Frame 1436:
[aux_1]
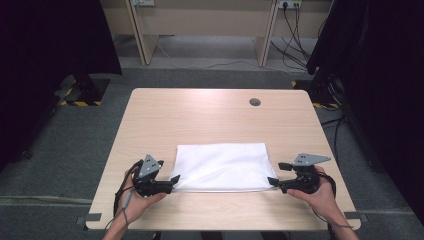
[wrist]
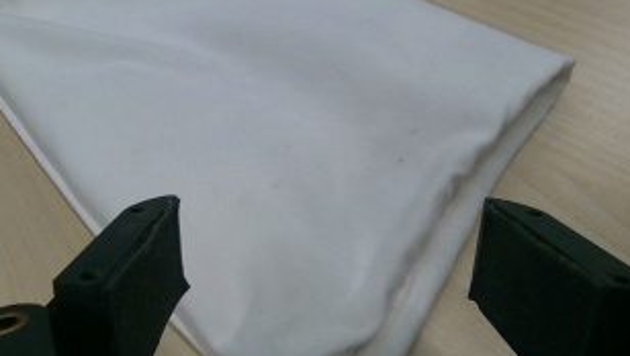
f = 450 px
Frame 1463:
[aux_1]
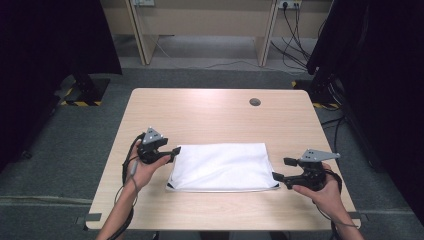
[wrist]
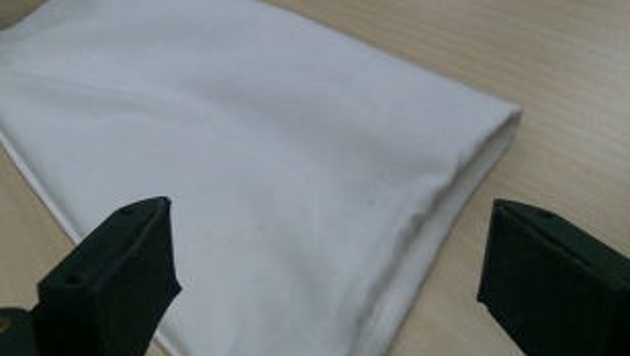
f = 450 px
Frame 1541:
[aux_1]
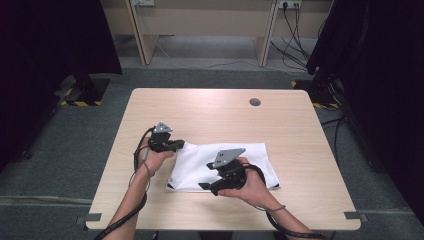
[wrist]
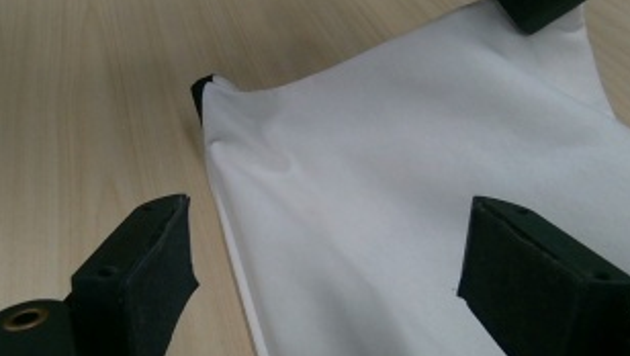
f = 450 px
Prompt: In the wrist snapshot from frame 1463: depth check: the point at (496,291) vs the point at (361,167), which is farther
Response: That would be the point at (361,167).

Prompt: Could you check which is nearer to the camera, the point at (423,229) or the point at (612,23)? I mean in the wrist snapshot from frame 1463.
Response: Going with the point at (423,229).

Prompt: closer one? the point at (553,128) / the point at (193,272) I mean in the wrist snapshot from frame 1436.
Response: The closer one is the point at (193,272).

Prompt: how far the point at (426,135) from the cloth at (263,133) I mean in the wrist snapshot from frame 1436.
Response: The distance is about 2.6 in.

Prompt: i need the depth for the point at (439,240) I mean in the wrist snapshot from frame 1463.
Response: About 7.2 in.

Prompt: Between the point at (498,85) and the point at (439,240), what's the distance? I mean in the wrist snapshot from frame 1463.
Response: That's roughly 4.1 in.

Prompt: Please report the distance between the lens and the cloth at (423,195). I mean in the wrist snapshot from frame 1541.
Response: The cloth at (423,195) sits about 7.4 in away.

